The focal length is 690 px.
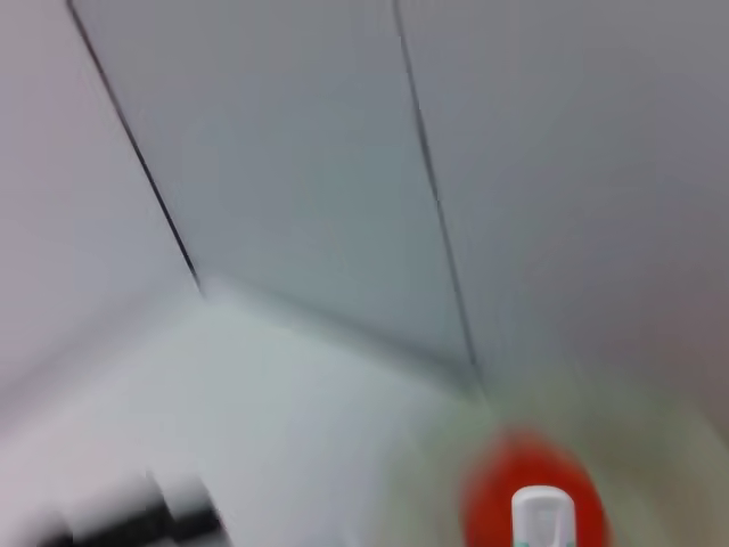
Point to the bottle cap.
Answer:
[541,519]

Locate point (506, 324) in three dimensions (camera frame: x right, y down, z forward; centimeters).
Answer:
(10.1, 3.7, 51.8)

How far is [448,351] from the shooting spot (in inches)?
22.96

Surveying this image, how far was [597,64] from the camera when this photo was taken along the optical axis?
0.368m

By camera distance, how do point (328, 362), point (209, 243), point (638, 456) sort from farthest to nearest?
point (209, 243), point (328, 362), point (638, 456)

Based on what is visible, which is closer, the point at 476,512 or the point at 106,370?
the point at 476,512

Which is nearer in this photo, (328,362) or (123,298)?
(328,362)

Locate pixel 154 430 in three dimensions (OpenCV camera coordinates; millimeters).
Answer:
(-207, 148, 662)

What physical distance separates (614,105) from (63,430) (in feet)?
1.977

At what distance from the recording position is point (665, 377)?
44.7 centimetres

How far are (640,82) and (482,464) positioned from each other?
0.862 ft

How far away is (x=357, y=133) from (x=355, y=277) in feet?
0.478

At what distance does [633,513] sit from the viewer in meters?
0.441

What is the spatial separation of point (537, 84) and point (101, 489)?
49.0 centimetres

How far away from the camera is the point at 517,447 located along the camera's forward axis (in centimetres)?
47.2

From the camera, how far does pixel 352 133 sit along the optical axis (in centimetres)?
51.8

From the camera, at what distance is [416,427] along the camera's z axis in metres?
0.571

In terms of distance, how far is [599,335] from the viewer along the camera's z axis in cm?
46.5
